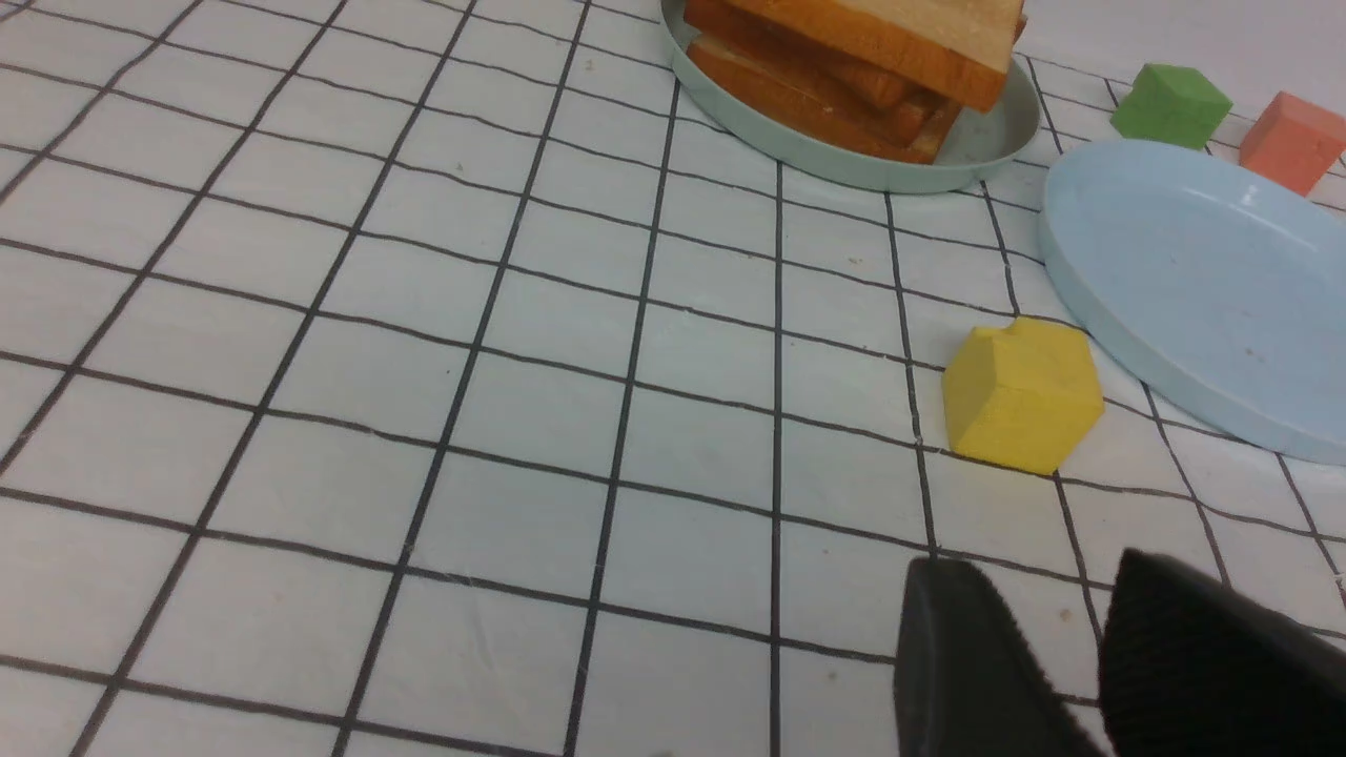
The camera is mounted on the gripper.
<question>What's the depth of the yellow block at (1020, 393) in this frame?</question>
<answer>29.4 centimeters</answer>
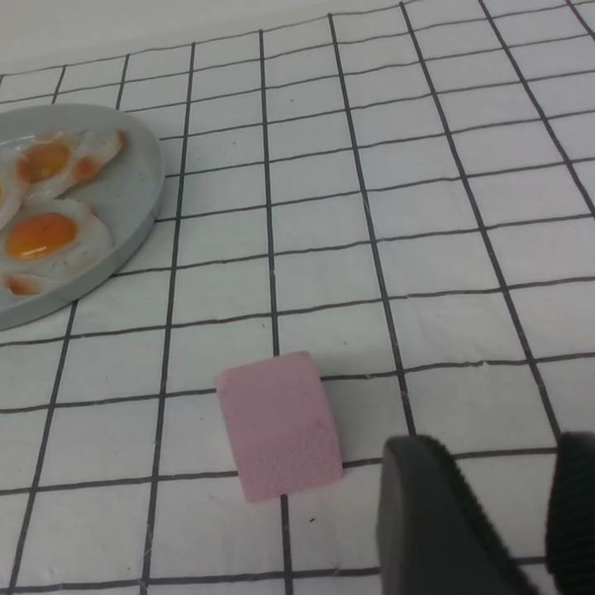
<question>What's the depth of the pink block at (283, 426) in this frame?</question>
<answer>24.7 centimeters</answer>
